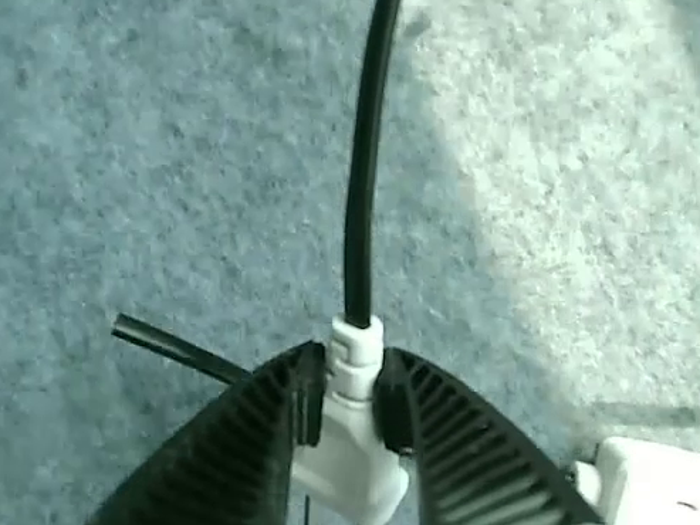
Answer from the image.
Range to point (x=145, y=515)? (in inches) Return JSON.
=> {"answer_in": 3.3}
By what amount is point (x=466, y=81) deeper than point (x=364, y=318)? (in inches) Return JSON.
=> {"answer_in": 2.4}
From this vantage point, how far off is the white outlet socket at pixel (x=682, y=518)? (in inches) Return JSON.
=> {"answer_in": 6.6}
